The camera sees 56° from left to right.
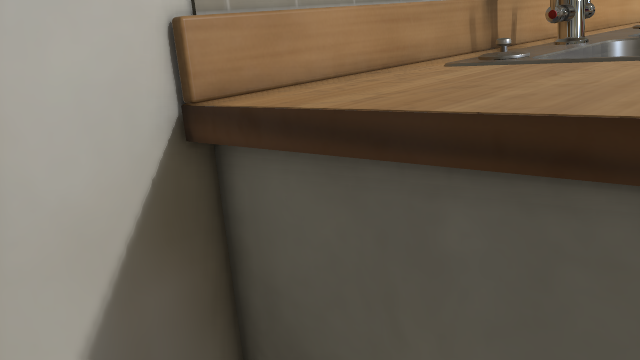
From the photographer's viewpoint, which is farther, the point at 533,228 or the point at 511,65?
the point at 511,65

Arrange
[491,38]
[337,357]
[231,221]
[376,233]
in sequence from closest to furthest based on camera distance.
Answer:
[376,233]
[337,357]
[231,221]
[491,38]

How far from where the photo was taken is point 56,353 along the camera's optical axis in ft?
1.876

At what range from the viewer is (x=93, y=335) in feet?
1.960

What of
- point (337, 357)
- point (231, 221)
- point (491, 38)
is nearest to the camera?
point (337, 357)

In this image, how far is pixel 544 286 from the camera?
44.0cm

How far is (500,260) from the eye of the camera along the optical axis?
460 mm

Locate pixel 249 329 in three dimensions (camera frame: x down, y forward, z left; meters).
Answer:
(0.178, 0.720, 0.084)

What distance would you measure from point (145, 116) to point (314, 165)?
0.184 metres

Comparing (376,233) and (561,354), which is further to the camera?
(376,233)

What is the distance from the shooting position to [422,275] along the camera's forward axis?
20.35 inches

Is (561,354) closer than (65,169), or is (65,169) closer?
(561,354)

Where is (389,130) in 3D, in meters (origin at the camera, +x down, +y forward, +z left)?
(-0.038, 0.459, -0.053)

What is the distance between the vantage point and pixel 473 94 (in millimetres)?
498

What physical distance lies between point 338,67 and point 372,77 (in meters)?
0.061

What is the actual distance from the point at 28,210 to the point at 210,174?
20.0cm

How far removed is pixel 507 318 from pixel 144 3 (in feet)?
1.470

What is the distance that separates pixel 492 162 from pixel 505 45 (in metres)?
0.466

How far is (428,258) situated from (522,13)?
2.624ft

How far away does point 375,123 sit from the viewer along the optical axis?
1.533 feet

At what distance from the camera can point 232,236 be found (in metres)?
0.698

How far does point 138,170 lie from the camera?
0.615m

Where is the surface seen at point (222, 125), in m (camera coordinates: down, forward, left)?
(-0.054, 0.602, 0.097)
